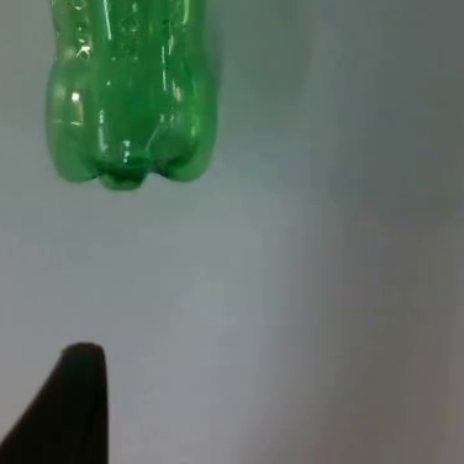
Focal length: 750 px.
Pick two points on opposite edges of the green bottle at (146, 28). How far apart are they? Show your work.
True span: about 5.3 cm
Endpoints: (56, 31), (204, 27)
Span in the image = sqrt((204 - 56)^2 + (31 - 27)^2) = 148 px
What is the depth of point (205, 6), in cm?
28.9
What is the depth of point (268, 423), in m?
0.319
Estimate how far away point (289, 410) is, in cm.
31.6
